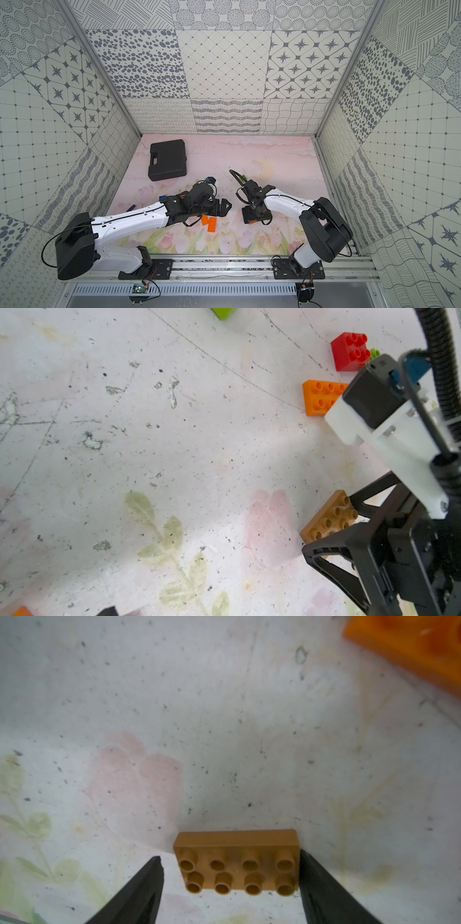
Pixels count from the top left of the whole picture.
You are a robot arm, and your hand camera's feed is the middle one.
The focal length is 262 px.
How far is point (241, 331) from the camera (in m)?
0.24
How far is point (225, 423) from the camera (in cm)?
22.1
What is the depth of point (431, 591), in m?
0.15
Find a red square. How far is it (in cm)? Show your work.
Location: (348, 351)
Endpoints: (332, 354), (367, 348)
Apparent span = sqrt((367 - 332)^2 + (354 - 348)^2) = 36 px
True span: about 3.7 cm
Distance from the camera = focal length * true span / apparent span = 262 * 3.7 / 36 = 26.9 cm
